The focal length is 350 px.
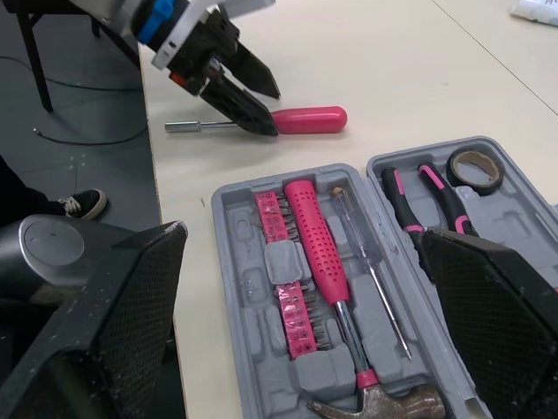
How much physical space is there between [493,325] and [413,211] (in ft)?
0.67

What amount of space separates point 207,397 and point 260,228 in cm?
11.9

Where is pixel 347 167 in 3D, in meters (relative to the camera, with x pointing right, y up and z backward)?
(0.055, 0.034, -0.278)

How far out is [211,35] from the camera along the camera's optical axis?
0.27 meters

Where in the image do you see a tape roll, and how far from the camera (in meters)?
(475,169), 0.286 meters

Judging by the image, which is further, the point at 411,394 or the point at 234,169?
the point at 234,169

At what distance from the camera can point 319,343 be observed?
0.21 m

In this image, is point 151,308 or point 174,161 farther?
point 174,161

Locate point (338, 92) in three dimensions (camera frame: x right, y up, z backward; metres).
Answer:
(0.062, 0.121, -0.359)

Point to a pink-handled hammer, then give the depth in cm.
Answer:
(314, 226), 25.3 cm

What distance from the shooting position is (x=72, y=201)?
3.547 ft

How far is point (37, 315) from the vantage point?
315 millimetres

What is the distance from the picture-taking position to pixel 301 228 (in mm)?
256

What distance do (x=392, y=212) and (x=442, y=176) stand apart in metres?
0.07

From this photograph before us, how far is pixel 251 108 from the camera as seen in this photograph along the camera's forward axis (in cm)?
30.0

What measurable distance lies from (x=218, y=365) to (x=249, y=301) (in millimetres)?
44

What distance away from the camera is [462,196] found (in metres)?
0.27

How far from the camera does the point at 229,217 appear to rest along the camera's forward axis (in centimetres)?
27.5

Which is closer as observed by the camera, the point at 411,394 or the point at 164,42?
the point at 411,394
